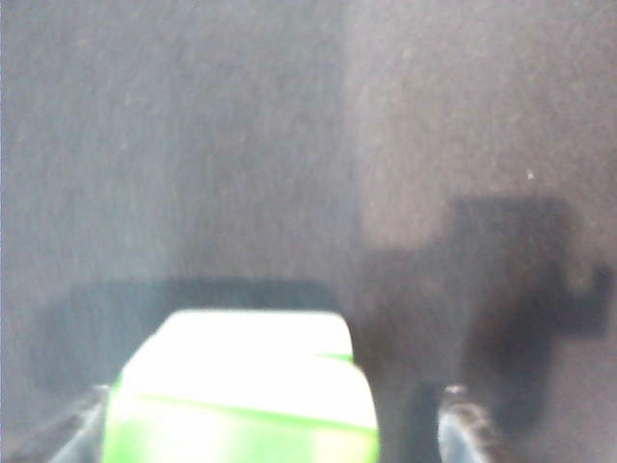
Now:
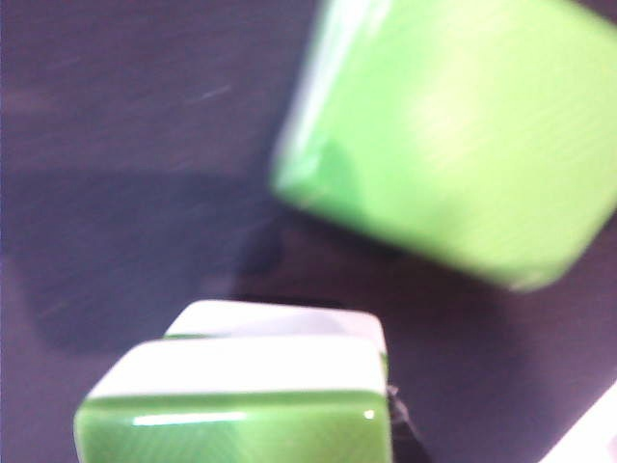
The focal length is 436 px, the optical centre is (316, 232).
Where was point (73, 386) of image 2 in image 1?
out of view
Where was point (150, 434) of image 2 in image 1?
moved
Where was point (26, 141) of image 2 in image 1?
out of view
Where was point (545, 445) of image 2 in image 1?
out of view
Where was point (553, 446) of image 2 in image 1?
out of view
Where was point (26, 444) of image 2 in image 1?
out of view
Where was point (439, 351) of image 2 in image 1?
out of view
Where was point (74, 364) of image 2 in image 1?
out of view
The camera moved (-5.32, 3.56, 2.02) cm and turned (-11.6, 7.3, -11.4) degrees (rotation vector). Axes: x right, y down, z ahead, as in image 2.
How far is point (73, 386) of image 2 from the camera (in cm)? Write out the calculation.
Match in image 1: out of view, so can't triangulate
Estimated depth ~ 12.5 cm
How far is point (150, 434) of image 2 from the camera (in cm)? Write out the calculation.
Match in image 1: it moved, so can't triangulate
Estimated depth ~ 6.1 cm
